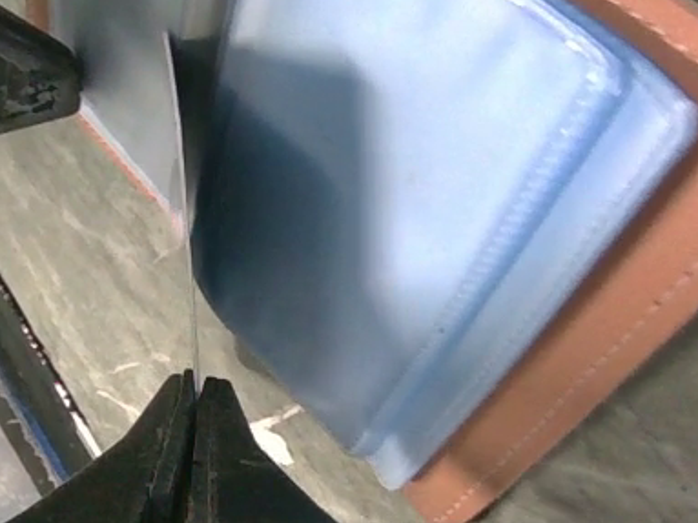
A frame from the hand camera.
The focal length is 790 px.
The image puts the point at 15,2 at a depth of 20.4cm.
Seen from the camera, the point at 436,283 lies at a depth of 12.2cm.
The camera sees the point at 95,441 at a depth of 31.1cm.
The distance between the lens and the point at 172,232 is 19.4cm.
Straight-line distance, the point at 662,214 to the point at 533,328: 2.4cm.
